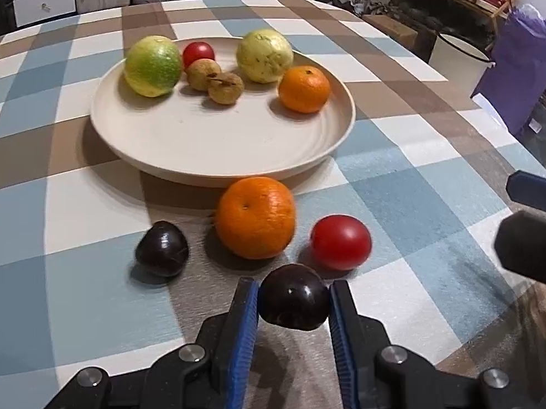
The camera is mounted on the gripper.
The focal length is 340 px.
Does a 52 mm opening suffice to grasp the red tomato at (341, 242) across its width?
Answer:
yes
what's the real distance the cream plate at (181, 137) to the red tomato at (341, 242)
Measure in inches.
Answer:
5.3
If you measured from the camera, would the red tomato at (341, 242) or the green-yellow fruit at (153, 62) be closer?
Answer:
red tomato
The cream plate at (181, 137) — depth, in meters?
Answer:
0.225
